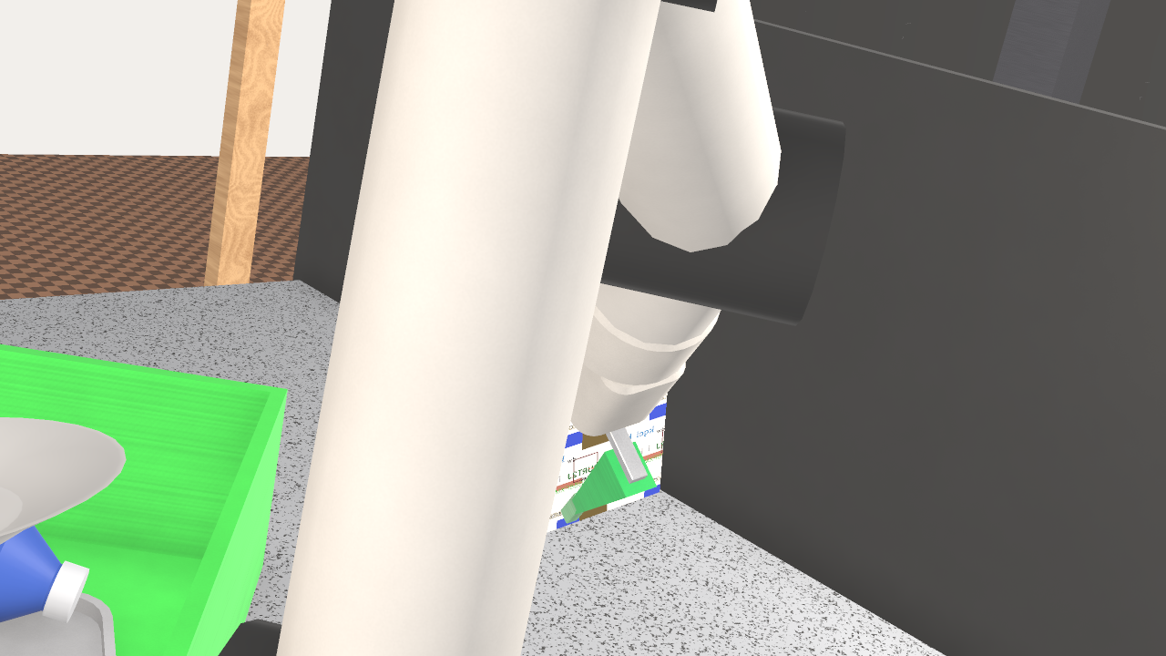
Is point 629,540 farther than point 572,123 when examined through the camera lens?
Yes

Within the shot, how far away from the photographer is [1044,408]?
863 millimetres

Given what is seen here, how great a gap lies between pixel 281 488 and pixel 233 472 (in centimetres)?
13.8

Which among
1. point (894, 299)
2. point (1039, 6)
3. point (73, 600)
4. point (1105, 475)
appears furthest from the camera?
point (1039, 6)

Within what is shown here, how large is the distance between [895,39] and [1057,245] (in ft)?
10.992

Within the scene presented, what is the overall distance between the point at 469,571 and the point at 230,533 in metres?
0.326

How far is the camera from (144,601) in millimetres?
792

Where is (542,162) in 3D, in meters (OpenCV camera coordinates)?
(-0.010, -0.040, 0.332)

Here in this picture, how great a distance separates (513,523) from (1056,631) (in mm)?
619

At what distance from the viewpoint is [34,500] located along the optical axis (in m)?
0.650

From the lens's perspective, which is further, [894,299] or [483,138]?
[894,299]

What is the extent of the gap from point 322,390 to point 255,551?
373mm

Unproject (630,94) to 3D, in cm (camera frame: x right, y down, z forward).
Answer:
(1.2, -5.9, 34.7)

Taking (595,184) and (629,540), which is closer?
(595,184)

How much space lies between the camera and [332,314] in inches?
52.86

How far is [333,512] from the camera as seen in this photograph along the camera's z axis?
0.356m

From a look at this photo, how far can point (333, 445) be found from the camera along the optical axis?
0.355 m

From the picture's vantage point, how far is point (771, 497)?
1019mm

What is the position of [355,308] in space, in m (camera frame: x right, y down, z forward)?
(-0.058, -0.005, 0.350)

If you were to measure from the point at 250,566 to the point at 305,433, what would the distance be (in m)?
0.295

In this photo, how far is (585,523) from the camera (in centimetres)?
101.1

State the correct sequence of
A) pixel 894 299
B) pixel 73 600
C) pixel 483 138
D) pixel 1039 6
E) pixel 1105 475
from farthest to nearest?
pixel 1039 6 > pixel 894 299 > pixel 1105 475 > pixel 73 600 > pixel 483 138

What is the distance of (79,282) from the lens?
394.8 centimetres
